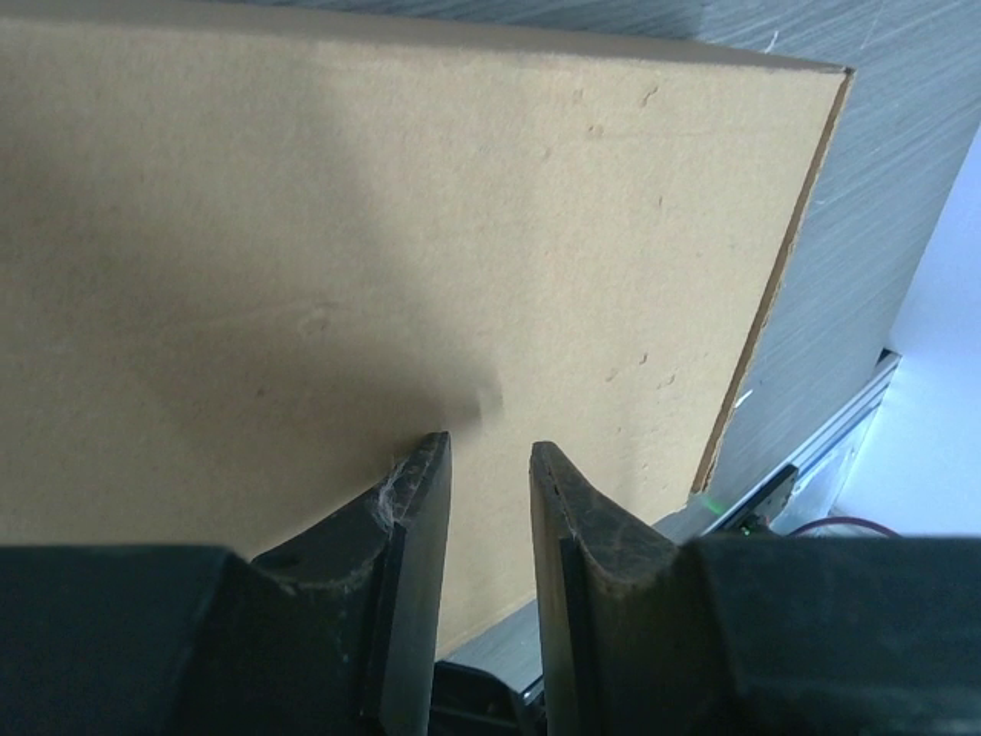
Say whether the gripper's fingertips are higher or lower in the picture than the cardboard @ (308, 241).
The gripper's fingertips are lower in the picture.

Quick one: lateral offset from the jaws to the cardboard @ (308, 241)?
Approximately 1.1in to the left.

